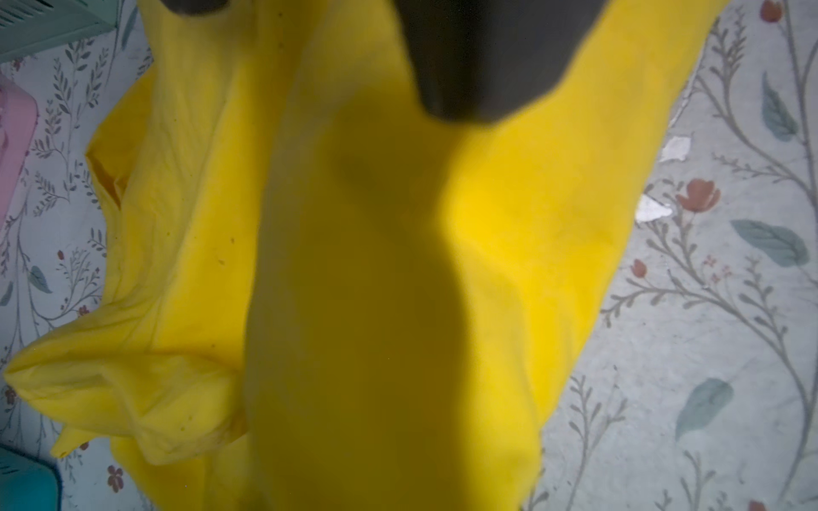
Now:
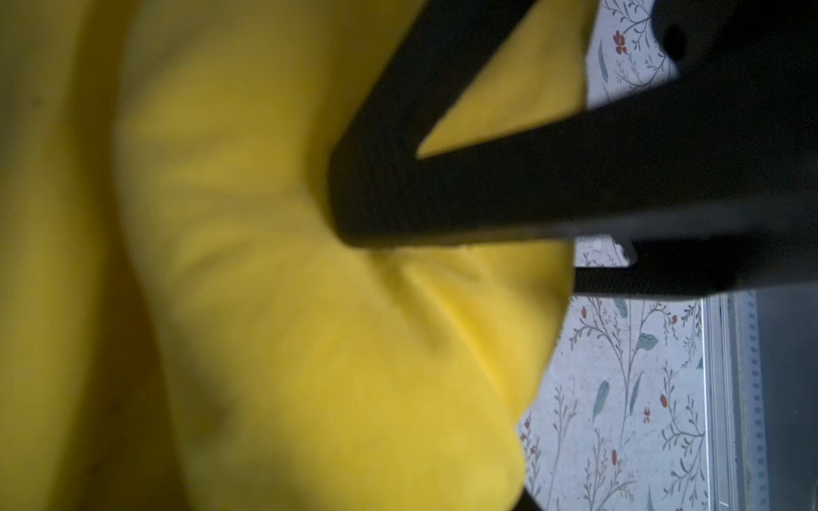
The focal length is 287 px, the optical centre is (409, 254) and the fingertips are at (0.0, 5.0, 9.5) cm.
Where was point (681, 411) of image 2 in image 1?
out of view
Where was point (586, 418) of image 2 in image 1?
[655, 431]
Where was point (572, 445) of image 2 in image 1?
[617, 460]
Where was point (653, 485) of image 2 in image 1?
out of view
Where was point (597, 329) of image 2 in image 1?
[679, 292]
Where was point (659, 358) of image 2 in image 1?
out of view
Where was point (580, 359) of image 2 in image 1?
[631, 340]
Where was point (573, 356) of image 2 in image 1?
[612, 335]
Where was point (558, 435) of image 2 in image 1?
[582, 440]
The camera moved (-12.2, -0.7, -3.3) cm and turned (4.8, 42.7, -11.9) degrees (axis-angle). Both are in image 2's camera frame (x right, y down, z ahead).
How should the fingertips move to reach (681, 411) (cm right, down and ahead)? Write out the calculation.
In image 1: out of view, so can't triangulate
Depth ≈ 22.3 cm
Right of the camera ≈ 21.2 cm
Down from the camera ≈ 11.5 cm
From the fingertips = (right, down, depth) − fingertips = (21.2, 11.5, 22.3) − (0.0, 5.0, 9.5) = (21.2, 6.5, 12.8) cm
Would closing now pinch that exact spot? no
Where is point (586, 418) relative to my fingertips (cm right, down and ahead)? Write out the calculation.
In image 1: (655, 431)
Lens distortion: small
With the camera's turn undone = (655, 431) rotated by (-4.8, -42.7, 11.9) degrees = (370, 441)
Disparity in x = 370 − 586 = -216 px
Pixels from centre = 370 − 409 = -39 px
Depth = (focal length × move right − pixels from centre × move ahead) ÷ disparity = (287 × (-12.2) − (-39) × (-3.3)) ÷ (-216) = (-3501.4 − 128.7) ÷ (-216) = -3630.1 ÷ (-216) = 16.8 cm
Right of the camera ≈ 10.4 cm
Down from the camera ≈ 9.0 cm
From the fingertips = (right, down, depth) − fingertips = (10.4, 9.0, 16.8) − (0.0, 5.0, 9.5) = (10.4, 4.0, 7.3) cm
Would closing now pinch that exact spot? no
